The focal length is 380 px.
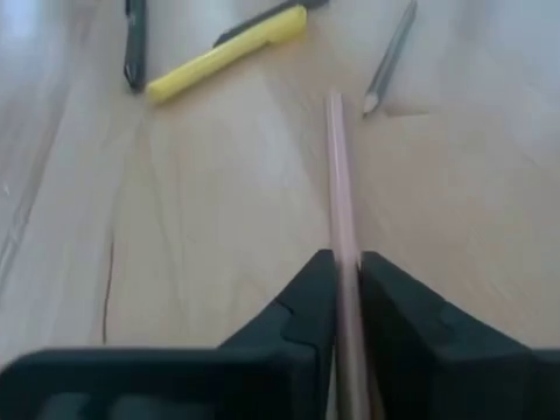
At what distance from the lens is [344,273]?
108 mm

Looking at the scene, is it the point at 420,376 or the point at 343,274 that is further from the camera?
the point at 343,274

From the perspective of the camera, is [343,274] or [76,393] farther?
[343,274]

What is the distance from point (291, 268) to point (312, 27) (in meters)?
0.158

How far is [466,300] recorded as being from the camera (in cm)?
10.4

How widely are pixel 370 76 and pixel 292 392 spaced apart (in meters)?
0.172

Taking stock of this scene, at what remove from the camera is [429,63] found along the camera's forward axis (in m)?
0.185

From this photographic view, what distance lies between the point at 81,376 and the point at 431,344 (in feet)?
0.157

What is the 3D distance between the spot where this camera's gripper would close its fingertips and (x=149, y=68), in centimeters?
14.6

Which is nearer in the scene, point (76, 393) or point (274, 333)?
point (76, 393)

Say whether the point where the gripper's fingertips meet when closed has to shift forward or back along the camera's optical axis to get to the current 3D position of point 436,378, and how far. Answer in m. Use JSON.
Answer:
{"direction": "back", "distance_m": 0.052}

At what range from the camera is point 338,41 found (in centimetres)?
20.2

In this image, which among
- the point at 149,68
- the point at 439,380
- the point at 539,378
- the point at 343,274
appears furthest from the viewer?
the point at 149,68

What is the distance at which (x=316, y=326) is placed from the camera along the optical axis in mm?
63

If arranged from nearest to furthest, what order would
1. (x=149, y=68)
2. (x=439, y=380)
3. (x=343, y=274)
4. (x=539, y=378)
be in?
(x=539, y=378)
(x=439, y=380)
(x=343, y=274)
(x=149, y=68)

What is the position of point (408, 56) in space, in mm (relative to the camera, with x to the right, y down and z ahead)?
(68, -80, 190)

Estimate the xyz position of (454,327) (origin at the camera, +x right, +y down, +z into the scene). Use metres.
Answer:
(0.029, 0.020, 0.061)

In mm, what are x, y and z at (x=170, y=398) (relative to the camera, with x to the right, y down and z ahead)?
(-10, 17, 35)

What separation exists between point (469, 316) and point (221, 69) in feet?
0.541

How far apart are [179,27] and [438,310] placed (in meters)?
0.211

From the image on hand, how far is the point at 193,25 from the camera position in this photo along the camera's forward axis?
218 mm

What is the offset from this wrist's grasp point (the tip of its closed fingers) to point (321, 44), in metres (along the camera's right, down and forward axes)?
(0.002, -0.107, 0.092)

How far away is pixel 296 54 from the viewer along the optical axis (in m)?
0.194

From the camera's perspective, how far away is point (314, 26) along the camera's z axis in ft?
0.703

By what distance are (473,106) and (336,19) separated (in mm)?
103

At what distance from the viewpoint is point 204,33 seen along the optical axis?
8.31 inches
